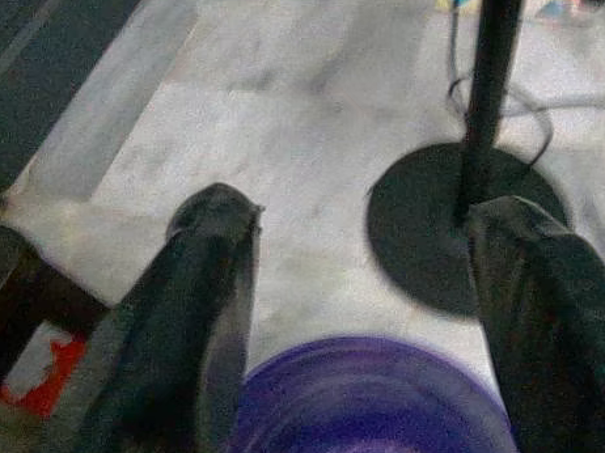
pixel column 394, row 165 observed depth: 32 inches
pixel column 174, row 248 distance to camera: 3 inches
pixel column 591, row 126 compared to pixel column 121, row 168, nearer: Pixel column 591, row 126
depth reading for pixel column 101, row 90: 40 inches
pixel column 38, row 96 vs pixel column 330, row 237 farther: Pixel column 38, row 96
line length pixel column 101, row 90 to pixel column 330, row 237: 22 inches
